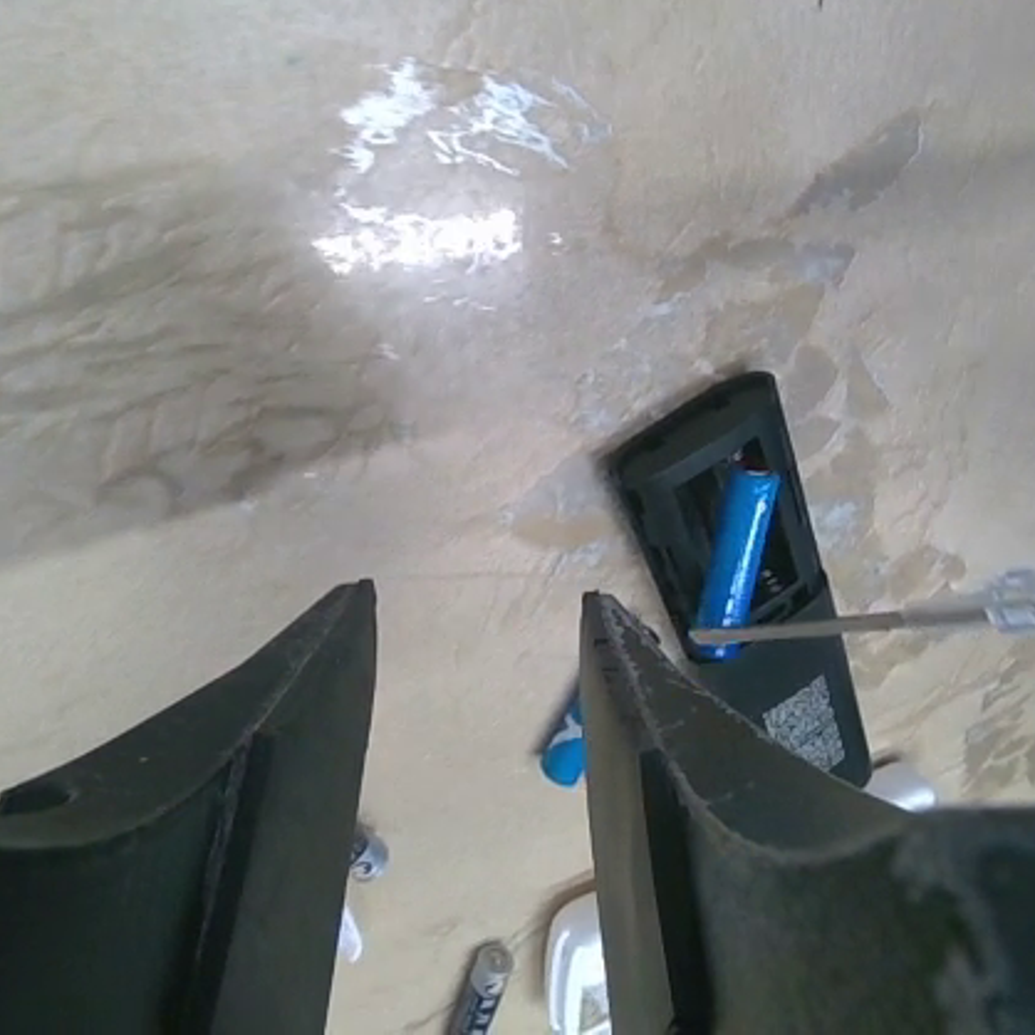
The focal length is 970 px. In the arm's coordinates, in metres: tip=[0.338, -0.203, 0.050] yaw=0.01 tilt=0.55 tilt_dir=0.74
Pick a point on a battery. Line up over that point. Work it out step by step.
Battery: pixel (493, 961)
Going straight down, the gripper lands at: (395, 491)
Error right in the image ≈ 0.020 m
Error up in the image ≈ -0.158 m
Image right, in the arm's axes = (cos(yaw), sin(yaw)) = (cos(0.01), sin(0.01)) = (1.000, 0.010)
Image up, in the arm's axes = (-sin(yaw), cos(yaw)) = (-0.010, 1.000)
Move = error right × image right + error up × image up = 0.020 × (1.000, 0.010) + (-0.158) × (-0.010, 1.000) = (0.022, -0.158) m
New position = tip + move = (0.338, -0.203) + (0.022, -0.158) = (0.360, -0.361) m
Distance to move = √(0.022² + (-0.158)²) = 0.160 m
Lined up already (within 0.02 m)? 0.160 ≥ 0.02, so no
